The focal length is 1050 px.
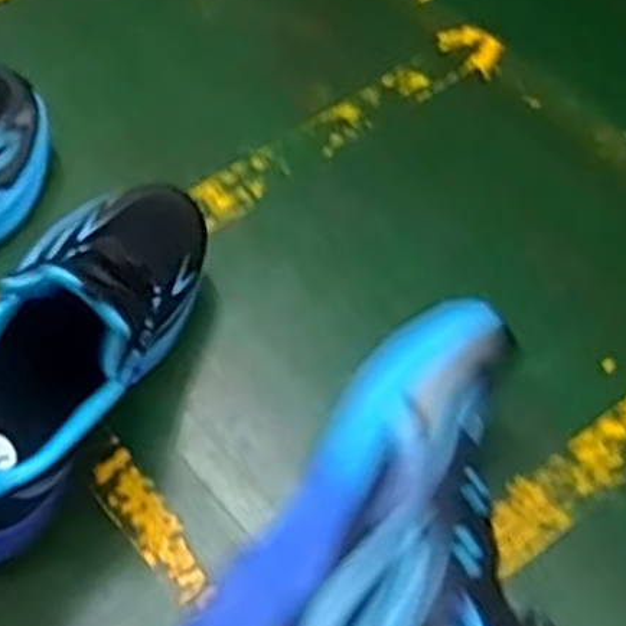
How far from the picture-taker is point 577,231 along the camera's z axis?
724 millimetres

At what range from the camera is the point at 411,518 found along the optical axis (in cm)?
50.2

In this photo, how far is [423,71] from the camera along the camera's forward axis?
0.817m

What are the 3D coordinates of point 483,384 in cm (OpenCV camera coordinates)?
(8.7, 3.7, 54.5)

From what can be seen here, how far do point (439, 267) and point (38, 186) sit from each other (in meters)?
0.280

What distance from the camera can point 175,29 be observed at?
0.839 meters

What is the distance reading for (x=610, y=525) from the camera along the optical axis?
59.7cm

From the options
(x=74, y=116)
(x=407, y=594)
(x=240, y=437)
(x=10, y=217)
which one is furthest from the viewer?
(x=74, y=116)

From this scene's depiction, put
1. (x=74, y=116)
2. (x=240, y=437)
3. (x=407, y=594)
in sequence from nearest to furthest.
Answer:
1. (x=407, y=594)
2. (x=240, y=437)
3. (x=74, y=116)

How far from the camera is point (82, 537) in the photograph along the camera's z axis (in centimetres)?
58.1

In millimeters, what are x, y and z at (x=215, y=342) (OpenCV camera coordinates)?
(-63, 19, 670)

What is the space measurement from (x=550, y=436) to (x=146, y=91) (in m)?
0.394

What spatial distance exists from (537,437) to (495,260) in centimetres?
13.3

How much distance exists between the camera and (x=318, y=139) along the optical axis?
0.770 m

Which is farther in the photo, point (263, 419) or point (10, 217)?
point (10, 217)

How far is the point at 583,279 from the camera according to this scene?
701 mm

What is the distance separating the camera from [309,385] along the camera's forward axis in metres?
0.651

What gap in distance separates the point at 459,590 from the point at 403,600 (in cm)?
2.9

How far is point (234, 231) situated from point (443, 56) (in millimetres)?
229

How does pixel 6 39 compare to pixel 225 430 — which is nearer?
pixel 225 430

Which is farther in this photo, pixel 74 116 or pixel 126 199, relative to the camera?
pixel 74 116

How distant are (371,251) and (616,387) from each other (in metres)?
0.179

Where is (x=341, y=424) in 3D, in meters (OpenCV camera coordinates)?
(0.014, 0.055, 0.519)
